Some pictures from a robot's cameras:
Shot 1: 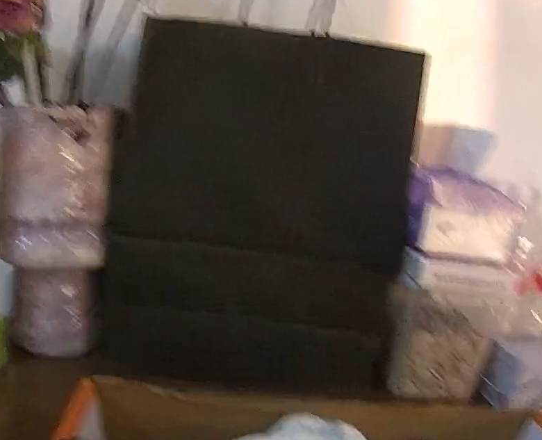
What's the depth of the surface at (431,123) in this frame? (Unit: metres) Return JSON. {"value_m": 0.535}
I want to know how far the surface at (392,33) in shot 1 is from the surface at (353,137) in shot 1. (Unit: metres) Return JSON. {"value_m": 0.182}
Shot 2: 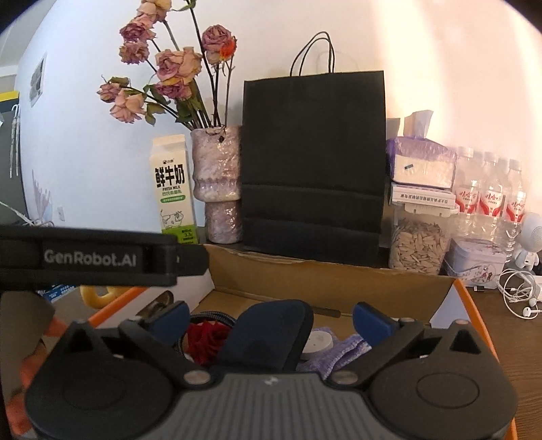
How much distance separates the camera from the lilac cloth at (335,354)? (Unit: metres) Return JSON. {"value_m": 0.146}
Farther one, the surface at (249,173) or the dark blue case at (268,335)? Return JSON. {"value": "surface at (249,173)"}
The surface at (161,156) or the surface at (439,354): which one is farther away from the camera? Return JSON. {"value": "surface at (161,156)"}
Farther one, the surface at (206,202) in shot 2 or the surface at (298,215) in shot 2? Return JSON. {"value": "surface at (206,202) in shot 2"}
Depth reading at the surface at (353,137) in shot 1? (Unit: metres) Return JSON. {"value_m": 0.443}
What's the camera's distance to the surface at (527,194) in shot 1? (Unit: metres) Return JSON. {"value_m": 0.554}
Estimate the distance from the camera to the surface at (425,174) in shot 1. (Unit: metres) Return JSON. {"value_m": 0.444}
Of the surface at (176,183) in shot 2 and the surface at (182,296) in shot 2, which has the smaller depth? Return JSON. {"value": "surface at (182,296) in shot 2"}
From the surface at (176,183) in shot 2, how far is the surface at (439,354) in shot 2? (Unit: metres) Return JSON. {"value_m": 0.492}
